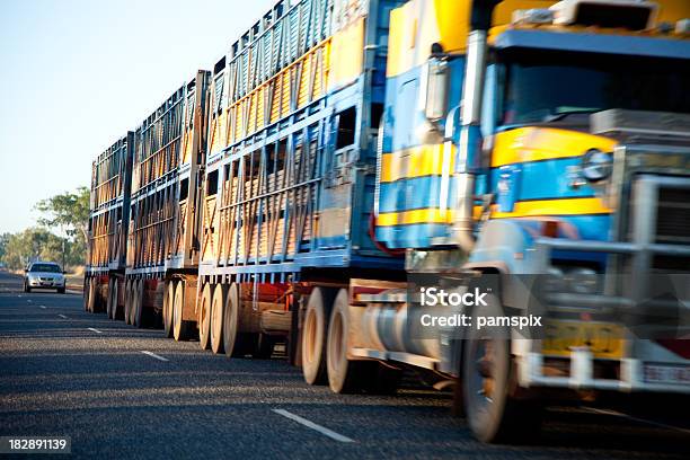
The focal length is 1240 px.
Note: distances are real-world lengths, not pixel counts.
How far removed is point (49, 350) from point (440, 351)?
9860mm

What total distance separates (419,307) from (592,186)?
9.94 feet

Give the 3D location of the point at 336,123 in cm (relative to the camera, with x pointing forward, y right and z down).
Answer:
(1470, -10, -126)

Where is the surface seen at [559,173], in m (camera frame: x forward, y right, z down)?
(9.16, 1.59, -0.42)

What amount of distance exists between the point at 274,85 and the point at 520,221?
9.78m

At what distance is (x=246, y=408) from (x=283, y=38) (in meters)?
7.72

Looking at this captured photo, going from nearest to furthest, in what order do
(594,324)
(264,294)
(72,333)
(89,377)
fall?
(594,324) → (89,377) → (264,294) → (72,333)

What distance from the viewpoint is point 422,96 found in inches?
420

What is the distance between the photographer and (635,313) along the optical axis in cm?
844

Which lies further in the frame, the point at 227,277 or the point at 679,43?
the point at 227,277

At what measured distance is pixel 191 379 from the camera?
14.7m

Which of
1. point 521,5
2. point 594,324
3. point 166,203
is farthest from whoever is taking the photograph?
point 166,203

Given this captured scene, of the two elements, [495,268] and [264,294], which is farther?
[264,294]

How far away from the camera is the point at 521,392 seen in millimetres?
8844

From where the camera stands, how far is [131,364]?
16.5 metres

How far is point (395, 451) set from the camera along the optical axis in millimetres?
9219

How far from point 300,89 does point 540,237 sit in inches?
333

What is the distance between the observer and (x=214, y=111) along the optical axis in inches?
932

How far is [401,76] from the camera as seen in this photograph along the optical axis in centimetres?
1257

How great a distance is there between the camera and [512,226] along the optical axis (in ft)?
29.8

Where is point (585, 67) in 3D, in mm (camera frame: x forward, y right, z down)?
(9688, 1879, -1272)

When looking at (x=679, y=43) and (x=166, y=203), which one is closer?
(x=679, y=43)

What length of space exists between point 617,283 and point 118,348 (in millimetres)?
12466
